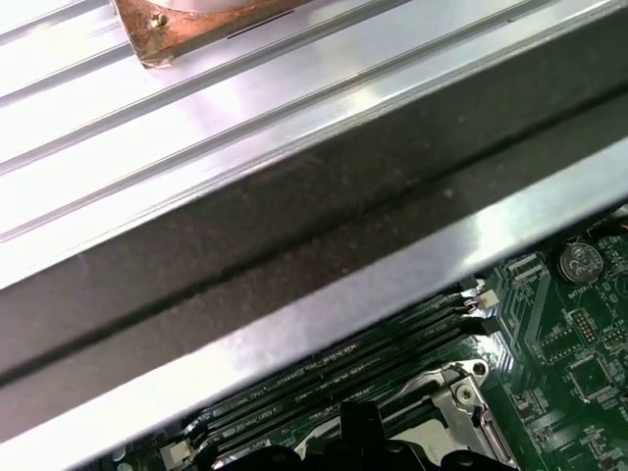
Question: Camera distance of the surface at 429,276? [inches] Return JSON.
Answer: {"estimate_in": 1.5}

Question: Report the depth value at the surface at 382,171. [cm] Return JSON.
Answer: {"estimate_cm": 3.8}

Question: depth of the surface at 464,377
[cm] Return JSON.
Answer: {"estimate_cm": 17.4}

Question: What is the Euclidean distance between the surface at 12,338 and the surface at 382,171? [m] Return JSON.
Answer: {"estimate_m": 0.038}

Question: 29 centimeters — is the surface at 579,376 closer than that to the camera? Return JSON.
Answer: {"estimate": true}

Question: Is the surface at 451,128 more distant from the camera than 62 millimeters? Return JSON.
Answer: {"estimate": false}

